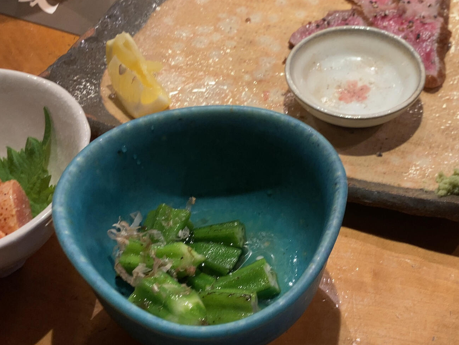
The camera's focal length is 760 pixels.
What distance is there between the white ceramic object at (354, 76) and pixel (74, 64)? Tell me briefly.
Best guess: 5.7 inches.
Compute the depth of the white ceramic object at (354, 76) in camera coordinates. Tell me briefly.
Depth: 15.2 inches.
How far back from the lens is the turquoise ceramic bowl at (221, 187)? Tell me briefly.
12.4 inches.
